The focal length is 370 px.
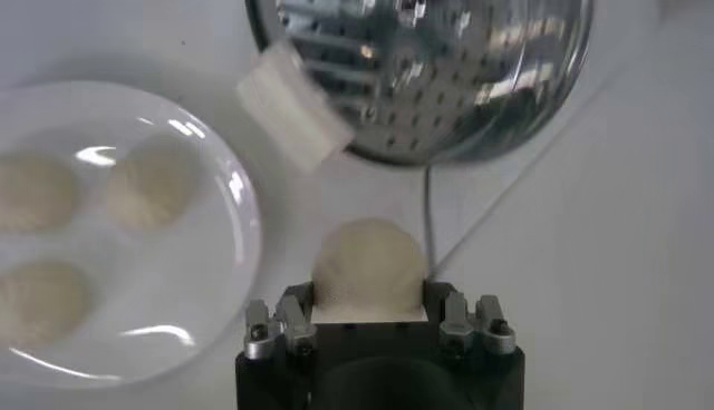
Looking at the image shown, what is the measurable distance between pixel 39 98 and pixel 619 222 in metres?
0.89

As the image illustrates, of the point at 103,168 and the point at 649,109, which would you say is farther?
the point at 649,109

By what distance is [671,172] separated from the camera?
2.443ft

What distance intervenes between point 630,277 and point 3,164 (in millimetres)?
972

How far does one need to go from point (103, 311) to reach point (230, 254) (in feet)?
0.48

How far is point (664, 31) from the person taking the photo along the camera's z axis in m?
0.69

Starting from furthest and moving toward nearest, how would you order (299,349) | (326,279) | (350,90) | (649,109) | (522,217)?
(649,109) → (522,217) → (350,90) → (326,279) → (299,349)

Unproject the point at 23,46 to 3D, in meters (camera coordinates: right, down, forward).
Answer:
(-0.327, -0.161, 0.356)

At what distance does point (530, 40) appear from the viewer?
14.36 inches

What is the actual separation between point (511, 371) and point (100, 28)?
0.47 m

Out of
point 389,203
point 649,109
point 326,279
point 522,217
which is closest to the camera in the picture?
point 326,279

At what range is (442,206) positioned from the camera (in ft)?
1.80

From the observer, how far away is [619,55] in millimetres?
654

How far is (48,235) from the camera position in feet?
1.24

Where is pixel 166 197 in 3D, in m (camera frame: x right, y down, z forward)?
(-0.217, -0.016, 0.411)

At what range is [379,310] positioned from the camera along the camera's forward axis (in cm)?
21.8

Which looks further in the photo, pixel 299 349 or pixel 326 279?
pixel 326 279

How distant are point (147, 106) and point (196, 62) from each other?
7.7 centimetres

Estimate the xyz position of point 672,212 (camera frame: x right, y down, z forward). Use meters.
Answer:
(0.649, 0.001, 0.756)

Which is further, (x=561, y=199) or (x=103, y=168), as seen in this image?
(x=561, y=199)

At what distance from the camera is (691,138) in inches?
29.81

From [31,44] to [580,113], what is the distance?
758mm

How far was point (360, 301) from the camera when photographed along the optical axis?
216mm
